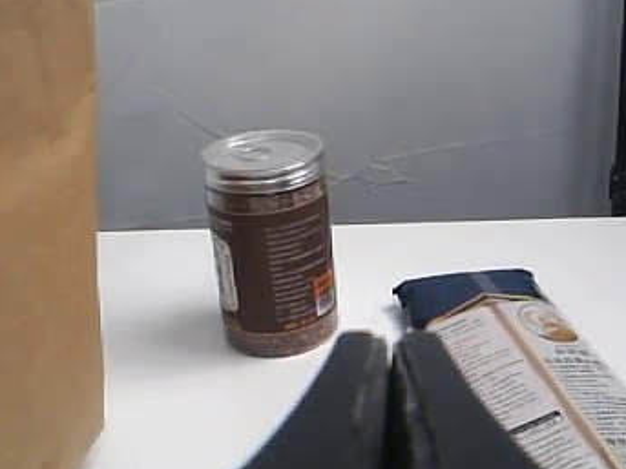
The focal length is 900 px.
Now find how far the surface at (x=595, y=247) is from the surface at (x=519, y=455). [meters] 0.593 m
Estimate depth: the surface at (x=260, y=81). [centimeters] 94.4 cm
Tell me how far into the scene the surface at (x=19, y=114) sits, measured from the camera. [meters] 0.347 m
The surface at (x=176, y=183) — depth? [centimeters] 100.5 cm
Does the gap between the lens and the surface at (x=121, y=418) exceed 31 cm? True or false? true
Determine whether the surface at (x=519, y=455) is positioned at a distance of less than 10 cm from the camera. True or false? true
